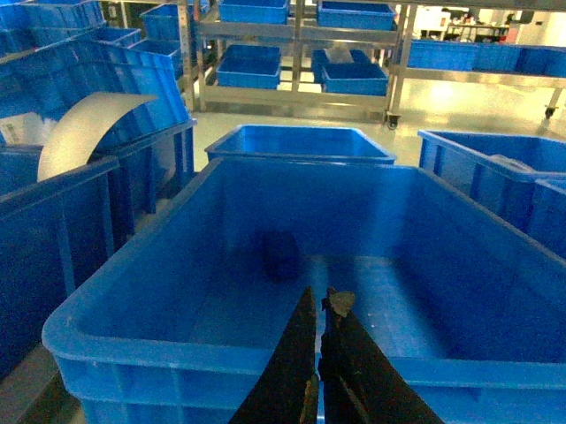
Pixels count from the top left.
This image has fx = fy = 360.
The photo places the spot at (220, 280) at a depth of 0.509 m.
The distance between the lens and the spot at (77, 76) is 0.534 m.
The scene depth at the spot at (357, 322) is 0.087 m.
The distance between the camera and the spot at (480, 213) comes out to 0.356 m.
From the lens, the spot at (401, 397) is about 0.071 m away.
The spot at (425, 132) is at a depth of 0.909 m.
